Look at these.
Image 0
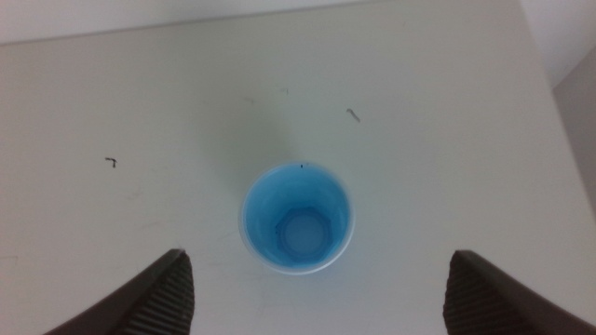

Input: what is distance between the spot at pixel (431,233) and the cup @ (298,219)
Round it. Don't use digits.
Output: ten centimetres
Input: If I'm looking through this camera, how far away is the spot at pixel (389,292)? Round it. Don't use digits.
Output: thirty-one centimetres
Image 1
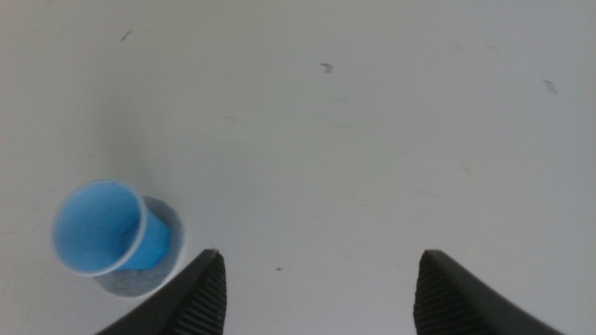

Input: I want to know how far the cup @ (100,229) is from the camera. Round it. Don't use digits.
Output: thirty-five centimetres
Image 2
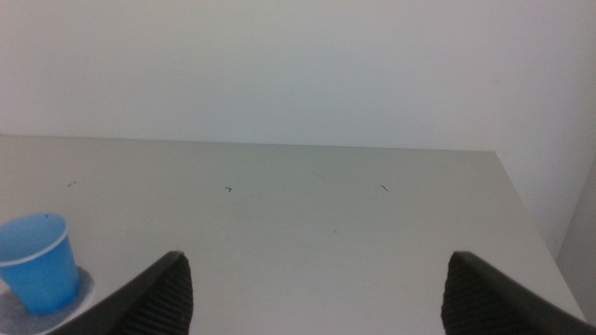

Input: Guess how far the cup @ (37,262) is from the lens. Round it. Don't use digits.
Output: thirty-six centimetres
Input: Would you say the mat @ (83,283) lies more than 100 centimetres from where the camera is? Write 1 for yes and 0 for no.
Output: 0
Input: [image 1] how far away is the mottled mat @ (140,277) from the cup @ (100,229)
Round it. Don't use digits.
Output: six centimetres
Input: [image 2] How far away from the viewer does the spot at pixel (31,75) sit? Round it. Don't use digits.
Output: sixty-five centimetres
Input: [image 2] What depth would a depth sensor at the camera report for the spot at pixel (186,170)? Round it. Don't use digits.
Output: fifty-nine centimetres
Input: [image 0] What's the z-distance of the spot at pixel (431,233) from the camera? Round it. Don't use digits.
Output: thirty-two centimetres
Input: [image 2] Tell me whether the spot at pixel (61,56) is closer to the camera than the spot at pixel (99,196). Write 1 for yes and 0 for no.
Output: 0
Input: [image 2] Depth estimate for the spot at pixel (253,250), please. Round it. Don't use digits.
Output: forty-five centimetres
